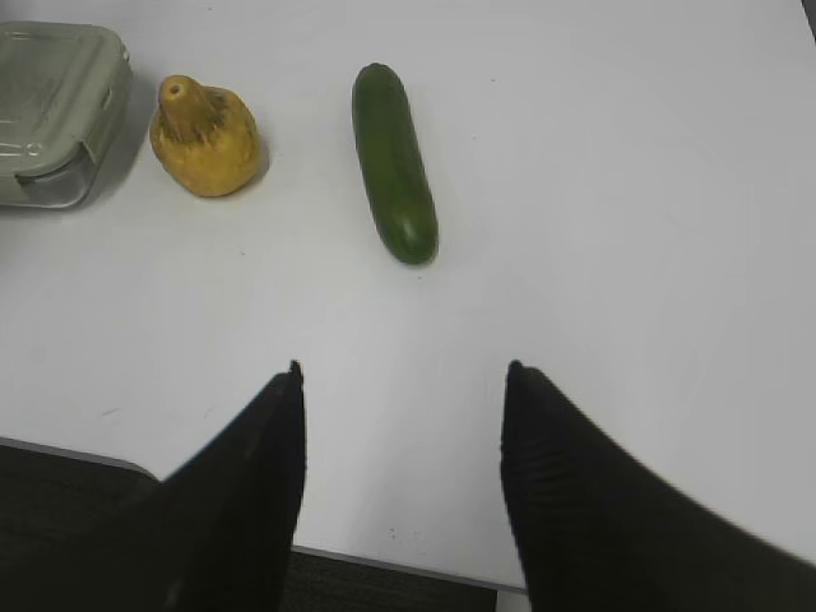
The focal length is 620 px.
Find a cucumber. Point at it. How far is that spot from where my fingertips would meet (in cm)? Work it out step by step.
Where the fingertips would meet: at (405, 413), depth: about 12.1 cm
Cucumber: at (400, 200), depth: about 38.7 cm
Forward = object depth - fingertip depth = 38.7 - 12.1 = 26.6 cm
Right of the fingertips: about -0.5 cm
Down from the fingertips: about -7.6 cm
Straight-line distance = sqrt(forward^2 + right^2 + down^2) = sqrt(26.6^2 + (-0.5)^2 + (-7.6)^2) = 27.7 cm
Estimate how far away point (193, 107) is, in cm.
37.0
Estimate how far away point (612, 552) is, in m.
0.07
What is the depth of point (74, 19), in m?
0.53
